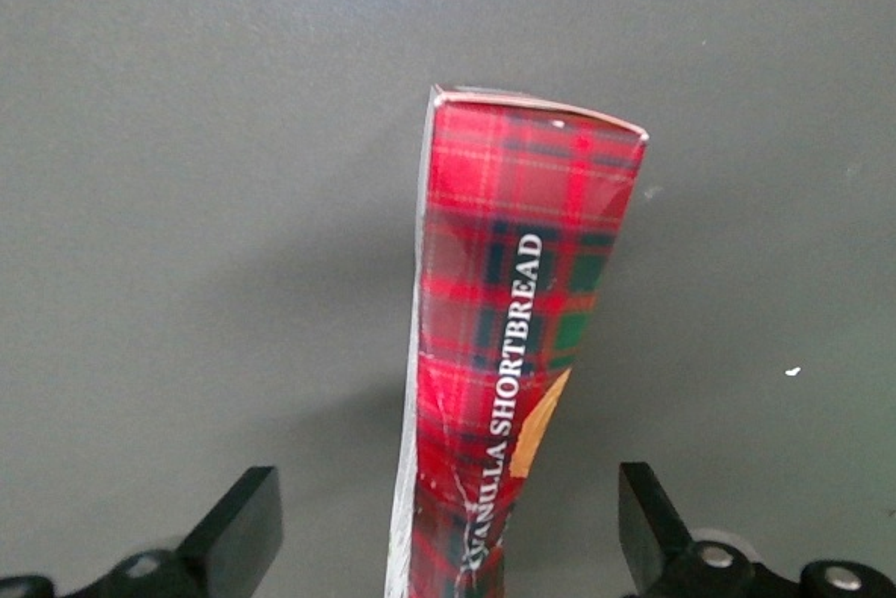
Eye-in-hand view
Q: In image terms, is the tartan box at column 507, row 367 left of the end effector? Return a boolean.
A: false
